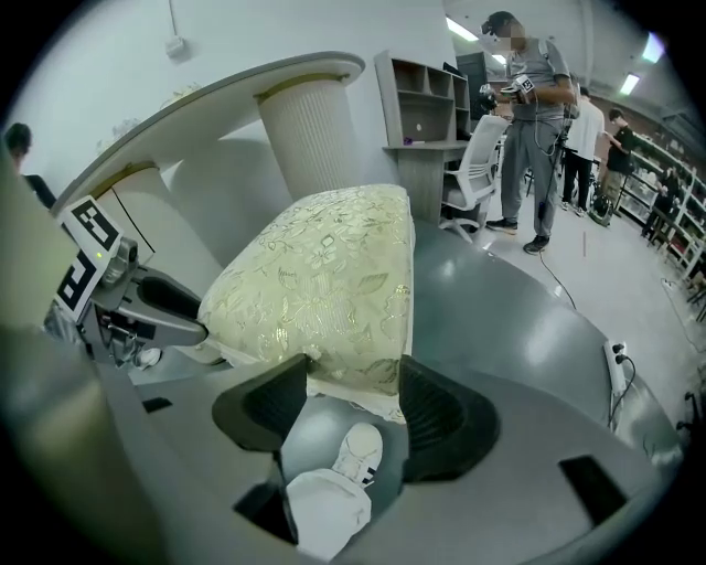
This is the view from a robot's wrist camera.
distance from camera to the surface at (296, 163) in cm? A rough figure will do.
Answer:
44
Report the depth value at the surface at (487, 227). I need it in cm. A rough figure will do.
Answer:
128
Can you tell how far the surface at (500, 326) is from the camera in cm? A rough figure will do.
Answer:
43
